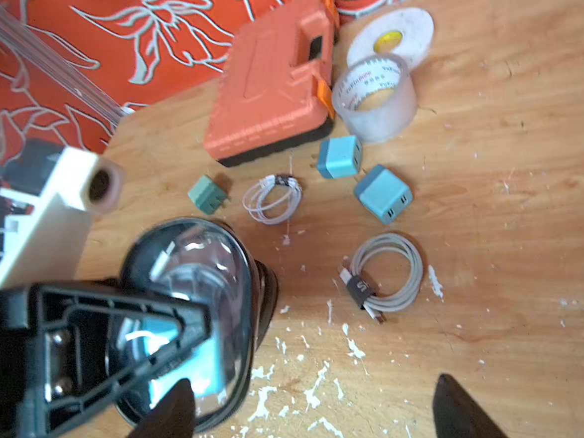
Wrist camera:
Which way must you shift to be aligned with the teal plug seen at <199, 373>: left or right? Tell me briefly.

Confirmed: left.

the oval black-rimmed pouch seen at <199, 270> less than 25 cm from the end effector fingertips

yes

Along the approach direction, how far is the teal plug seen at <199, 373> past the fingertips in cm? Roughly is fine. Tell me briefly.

The teal plug seen at <199, 373>: 5 cm.

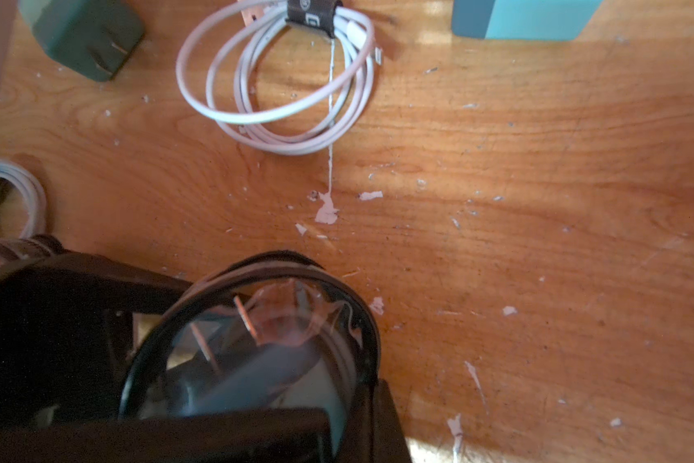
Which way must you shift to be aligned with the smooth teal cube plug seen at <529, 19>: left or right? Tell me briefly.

Confirmed: right.

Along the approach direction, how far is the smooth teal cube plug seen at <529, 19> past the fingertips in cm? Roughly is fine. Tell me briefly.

The smooth teal cube plug seen at <529, 19>: 6 cm.

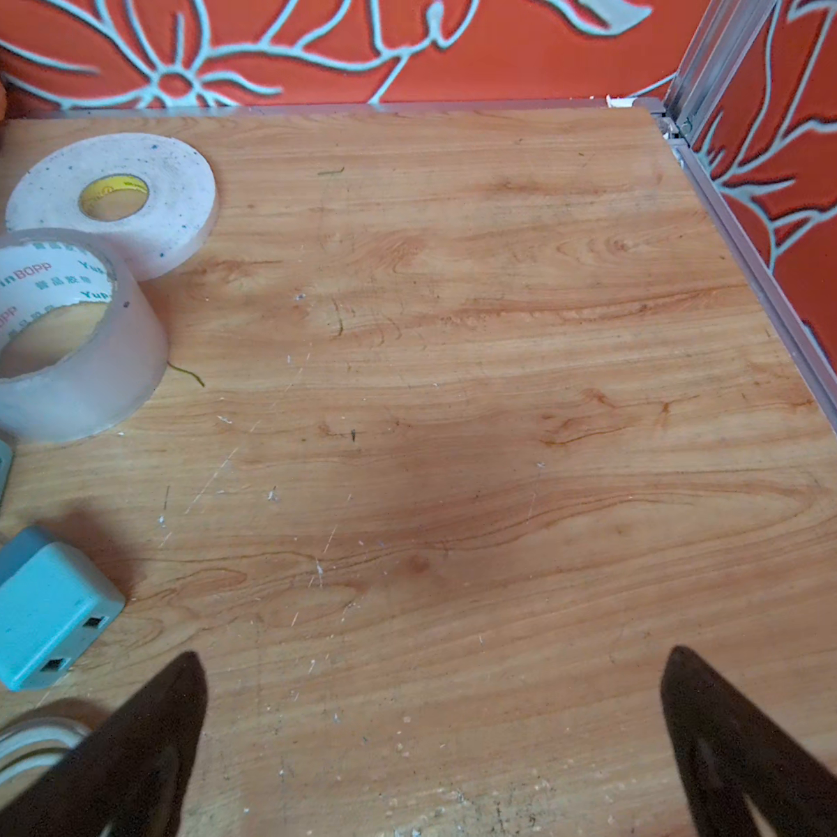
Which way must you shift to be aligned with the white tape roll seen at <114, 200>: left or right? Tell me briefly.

Confirmed: left.

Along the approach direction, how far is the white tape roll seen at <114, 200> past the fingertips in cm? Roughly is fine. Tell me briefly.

The white tape roll seen at <114, 200>: 27 cm.

